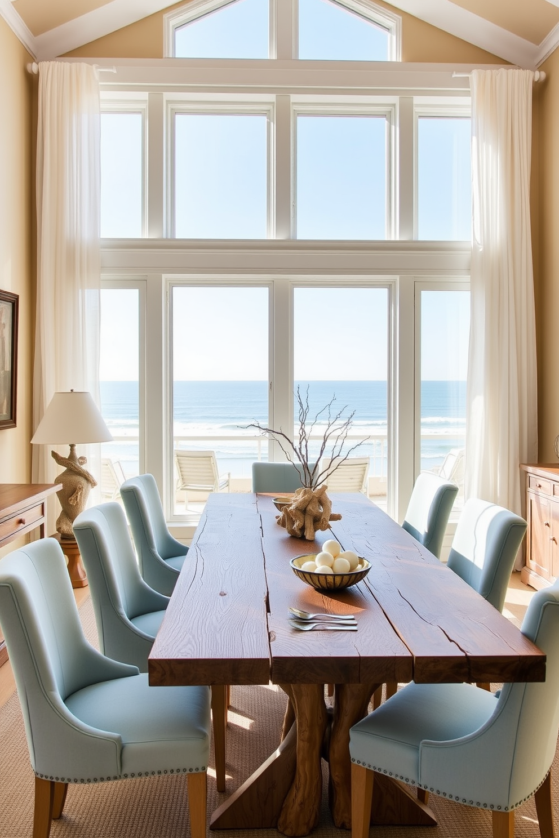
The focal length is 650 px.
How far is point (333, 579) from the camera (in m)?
1.919
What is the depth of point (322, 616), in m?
1.735
